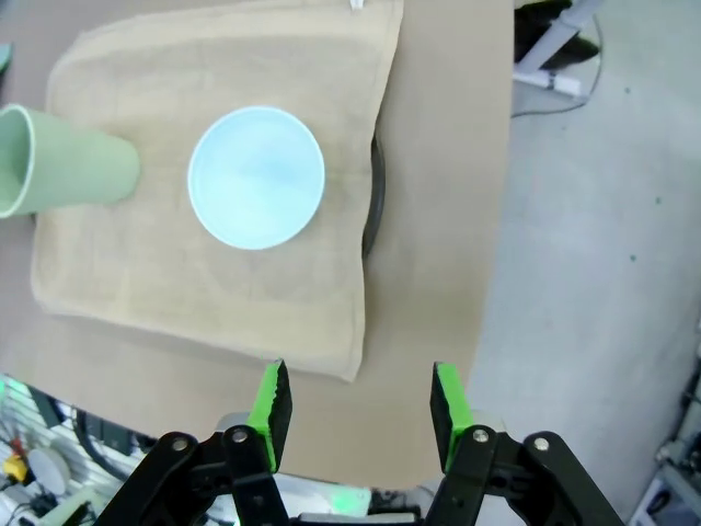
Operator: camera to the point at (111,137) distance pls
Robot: Around 12.1 inches.
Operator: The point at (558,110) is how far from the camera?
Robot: Around 44.4 inches.
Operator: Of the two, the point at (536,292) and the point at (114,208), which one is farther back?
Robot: The point at (536,292).
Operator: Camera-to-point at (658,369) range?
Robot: Around 47.8 inches.
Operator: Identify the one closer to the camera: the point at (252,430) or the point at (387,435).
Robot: The point at (252,430).
